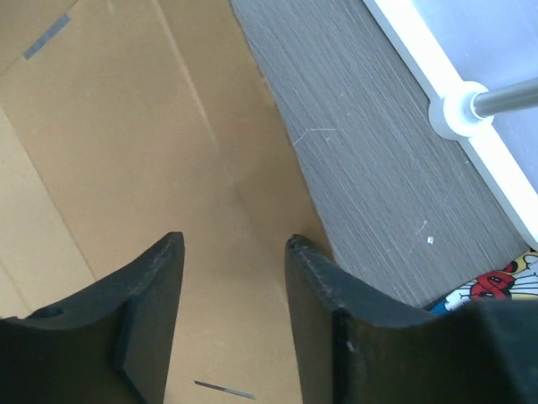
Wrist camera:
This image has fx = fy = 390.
Is the gripper going to be short of the box at (77, 133) even after moving 17cm in the direction it points? Answer yes or no.
=> no
Please say if the box at (77, 133) is on the left or right of the tool. Tell me briefly.
=> Left, no doubt.
